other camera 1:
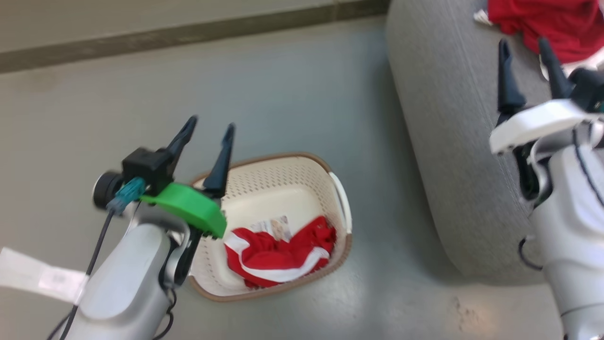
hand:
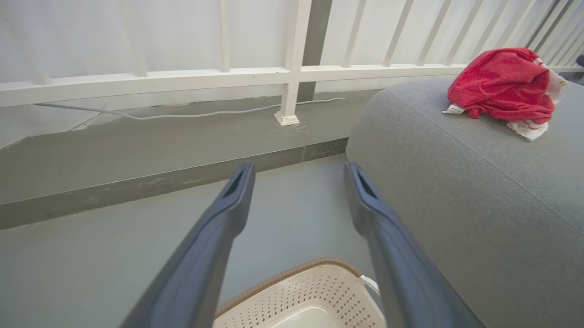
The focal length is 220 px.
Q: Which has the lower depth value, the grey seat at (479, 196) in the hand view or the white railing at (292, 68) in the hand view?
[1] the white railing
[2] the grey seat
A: [2] the grey seat
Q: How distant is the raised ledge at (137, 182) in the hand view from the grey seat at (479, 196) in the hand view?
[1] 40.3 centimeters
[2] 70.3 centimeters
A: [2] 70.3 centimeters
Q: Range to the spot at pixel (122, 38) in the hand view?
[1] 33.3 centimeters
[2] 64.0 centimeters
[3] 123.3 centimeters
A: [2] 64.0 centimeters
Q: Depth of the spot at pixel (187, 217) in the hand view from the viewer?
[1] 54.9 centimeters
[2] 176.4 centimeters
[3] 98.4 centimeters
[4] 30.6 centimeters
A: [1] 54.9 centimeters
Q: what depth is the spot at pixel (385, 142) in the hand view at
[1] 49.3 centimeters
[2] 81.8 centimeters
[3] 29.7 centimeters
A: [1] 49.3 centimeters
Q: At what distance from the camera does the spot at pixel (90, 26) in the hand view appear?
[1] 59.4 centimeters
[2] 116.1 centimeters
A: [1] 59.4 centimeters
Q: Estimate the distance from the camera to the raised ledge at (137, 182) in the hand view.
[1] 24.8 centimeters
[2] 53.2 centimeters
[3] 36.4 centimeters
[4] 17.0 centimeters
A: [2] 53.2 centimeters
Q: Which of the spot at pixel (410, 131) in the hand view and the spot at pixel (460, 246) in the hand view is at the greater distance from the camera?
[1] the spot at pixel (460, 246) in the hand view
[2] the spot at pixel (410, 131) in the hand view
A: [2] the spot at pixel (410, 131) in the hand view
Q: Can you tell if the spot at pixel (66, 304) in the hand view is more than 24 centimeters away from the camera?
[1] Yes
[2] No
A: [1] Yes
